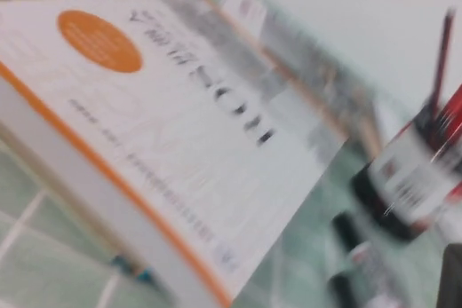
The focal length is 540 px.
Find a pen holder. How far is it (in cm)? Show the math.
Position in the image: (410, 183)
Opposite edges: (377, 223), (456, 145)
Apparent size = √((456 − 377)² + (223 − 145)²) = 111 px
Physical size ≈ 9.4 cm
Depth = focal length × physical size / apparent size = 540 × 9.4 / 111 = 45.7 cm
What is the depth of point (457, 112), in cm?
47.4
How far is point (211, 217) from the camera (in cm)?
26.7
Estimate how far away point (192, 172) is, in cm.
28.2
